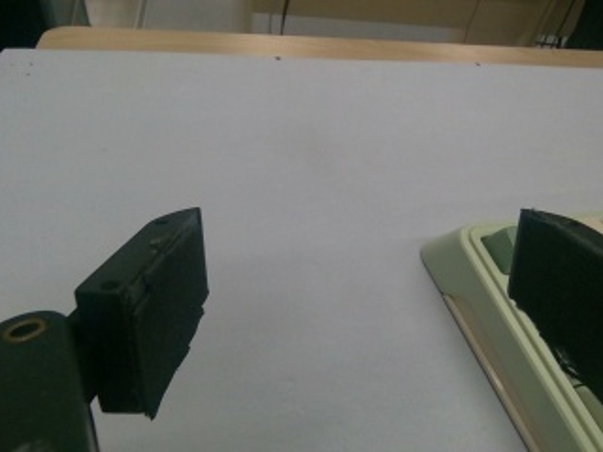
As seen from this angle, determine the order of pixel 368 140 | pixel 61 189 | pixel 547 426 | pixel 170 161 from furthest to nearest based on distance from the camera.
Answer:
pixel 368 140
pixel 170 161
pixel 61 189
pixel 547 426

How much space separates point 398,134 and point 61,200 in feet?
0.686

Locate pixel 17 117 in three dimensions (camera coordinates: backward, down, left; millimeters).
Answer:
(-245, -64, 166)

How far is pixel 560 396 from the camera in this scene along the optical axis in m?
0.131

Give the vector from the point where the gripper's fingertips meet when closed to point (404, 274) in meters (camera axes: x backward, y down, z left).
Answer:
(-0.083, 0.021, -0.035)

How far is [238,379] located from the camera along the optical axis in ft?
0.490

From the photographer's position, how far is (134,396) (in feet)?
0.224

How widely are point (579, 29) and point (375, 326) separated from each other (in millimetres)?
1626

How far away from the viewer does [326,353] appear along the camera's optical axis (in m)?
0.160

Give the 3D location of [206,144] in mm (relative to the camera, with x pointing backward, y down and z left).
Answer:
(-249, -49, 57)

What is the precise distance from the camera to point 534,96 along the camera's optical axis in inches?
14.18

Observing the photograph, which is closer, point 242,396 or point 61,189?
point 242,396

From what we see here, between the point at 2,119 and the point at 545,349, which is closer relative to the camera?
the point at 545,349

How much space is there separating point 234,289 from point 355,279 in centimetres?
5.5

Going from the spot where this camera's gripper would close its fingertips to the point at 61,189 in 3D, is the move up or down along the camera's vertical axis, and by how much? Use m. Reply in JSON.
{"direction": "up", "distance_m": 0.020}

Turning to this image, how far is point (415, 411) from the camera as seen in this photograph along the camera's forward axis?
0.485 feet

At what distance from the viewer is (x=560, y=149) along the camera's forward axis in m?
0.298

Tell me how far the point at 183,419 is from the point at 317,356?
0.171 feet

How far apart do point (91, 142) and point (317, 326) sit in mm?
169

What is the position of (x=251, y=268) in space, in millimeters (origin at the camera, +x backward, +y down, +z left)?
(-186, 19, 22)

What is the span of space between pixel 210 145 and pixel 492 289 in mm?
174

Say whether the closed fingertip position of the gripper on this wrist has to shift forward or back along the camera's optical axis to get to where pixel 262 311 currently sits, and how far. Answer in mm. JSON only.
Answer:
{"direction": "forward", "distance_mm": 59}

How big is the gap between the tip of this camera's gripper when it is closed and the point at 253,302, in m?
0.077

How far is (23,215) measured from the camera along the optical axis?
19.2 centimetres

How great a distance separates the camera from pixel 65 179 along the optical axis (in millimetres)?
212

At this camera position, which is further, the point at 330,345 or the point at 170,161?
the point at 170,161

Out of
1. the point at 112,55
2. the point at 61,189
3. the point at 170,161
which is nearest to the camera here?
the point at 61,189
